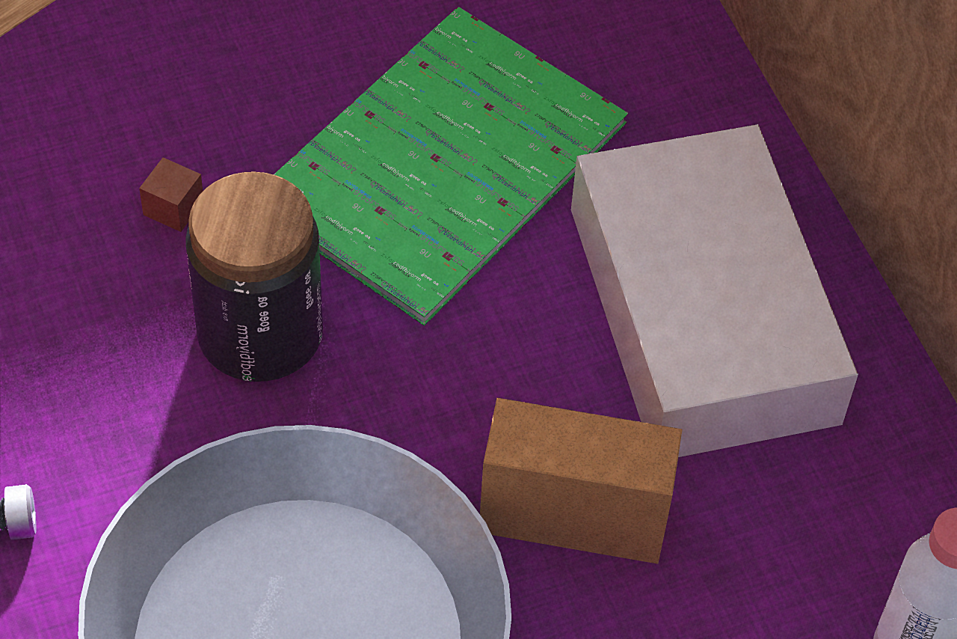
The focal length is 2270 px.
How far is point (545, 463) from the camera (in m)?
1.274
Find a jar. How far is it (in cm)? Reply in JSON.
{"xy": [255, 276], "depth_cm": 130.2}
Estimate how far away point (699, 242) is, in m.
1.394
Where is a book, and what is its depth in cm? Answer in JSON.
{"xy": [445, 161], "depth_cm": 148.3}
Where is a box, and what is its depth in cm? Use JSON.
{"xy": [579, 479], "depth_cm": 127.0}
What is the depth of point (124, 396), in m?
1.386
